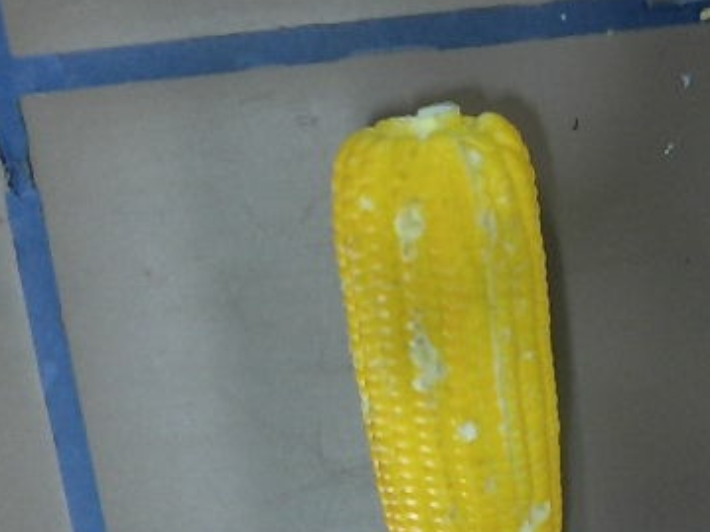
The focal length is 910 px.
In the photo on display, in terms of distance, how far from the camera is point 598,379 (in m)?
0.259

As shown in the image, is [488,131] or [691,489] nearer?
[488,131]

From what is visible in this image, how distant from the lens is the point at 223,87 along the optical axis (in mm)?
252

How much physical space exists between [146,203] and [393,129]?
0.082m

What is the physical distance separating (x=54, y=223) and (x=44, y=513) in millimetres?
90

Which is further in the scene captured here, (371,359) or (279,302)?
(279,302)

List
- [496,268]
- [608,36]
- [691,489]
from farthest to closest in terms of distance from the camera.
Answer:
1. [691,489]
2. [608,36]
3. [496,268]

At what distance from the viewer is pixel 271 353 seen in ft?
0.883

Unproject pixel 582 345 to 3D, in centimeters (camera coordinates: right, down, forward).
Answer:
(6.5, 2.3, 25.7)

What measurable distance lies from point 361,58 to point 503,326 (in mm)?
84

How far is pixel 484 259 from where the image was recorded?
0.685ft

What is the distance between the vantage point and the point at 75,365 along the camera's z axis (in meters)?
0.277

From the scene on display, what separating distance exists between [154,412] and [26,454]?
41mm

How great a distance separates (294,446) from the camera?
0.903ft

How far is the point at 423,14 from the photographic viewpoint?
0.241m

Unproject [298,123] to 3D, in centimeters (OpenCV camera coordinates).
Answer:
(-1.5, -3.9, 25.2)

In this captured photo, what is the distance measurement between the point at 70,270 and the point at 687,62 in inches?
7.11

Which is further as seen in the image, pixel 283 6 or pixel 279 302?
pixel 279 302

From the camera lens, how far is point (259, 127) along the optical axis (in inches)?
9.98

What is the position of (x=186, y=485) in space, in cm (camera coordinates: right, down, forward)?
(-5.0, 6.5, 28.2)

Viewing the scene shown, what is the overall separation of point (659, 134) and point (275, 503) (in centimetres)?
15.6

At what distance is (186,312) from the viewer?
269 mm

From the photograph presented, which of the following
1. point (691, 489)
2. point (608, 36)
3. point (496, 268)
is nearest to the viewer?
point (496, 268)
